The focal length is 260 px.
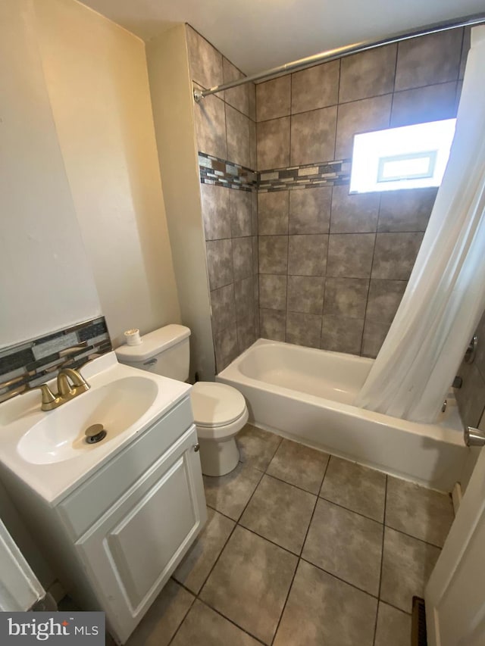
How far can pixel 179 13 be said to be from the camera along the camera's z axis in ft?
3.85

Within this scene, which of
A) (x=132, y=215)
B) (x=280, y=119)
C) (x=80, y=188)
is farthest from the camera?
(x=280, y=119)

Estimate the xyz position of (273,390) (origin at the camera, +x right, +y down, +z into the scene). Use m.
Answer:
(0.21, 0.45, 1.73)

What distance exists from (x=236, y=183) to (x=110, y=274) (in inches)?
40.7

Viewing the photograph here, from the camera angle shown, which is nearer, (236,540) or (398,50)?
(236,540)

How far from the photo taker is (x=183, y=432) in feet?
3.22

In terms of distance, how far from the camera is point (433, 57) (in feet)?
4.61

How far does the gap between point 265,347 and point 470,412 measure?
1388 mm

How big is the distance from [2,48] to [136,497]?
143cm

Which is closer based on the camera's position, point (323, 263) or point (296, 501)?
point (296, 501)

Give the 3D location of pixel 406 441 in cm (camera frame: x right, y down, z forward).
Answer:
(87, 63, 139)

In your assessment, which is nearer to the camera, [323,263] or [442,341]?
[442,341]

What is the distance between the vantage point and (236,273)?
1.90m

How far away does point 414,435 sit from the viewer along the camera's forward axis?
1358 mm

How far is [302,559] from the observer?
115 centimetres

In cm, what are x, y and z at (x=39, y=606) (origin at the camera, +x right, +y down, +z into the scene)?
(-41, 57, 52)

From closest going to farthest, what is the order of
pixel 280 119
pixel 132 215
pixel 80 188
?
pixel 80 188
pixel 132 215
pixel 280 119

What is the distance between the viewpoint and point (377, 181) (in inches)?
68.7

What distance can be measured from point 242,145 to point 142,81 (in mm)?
671

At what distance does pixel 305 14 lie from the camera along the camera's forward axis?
1.23 m

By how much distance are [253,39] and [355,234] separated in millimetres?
1224

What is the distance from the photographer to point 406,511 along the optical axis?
131cm

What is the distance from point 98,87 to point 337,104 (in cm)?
136
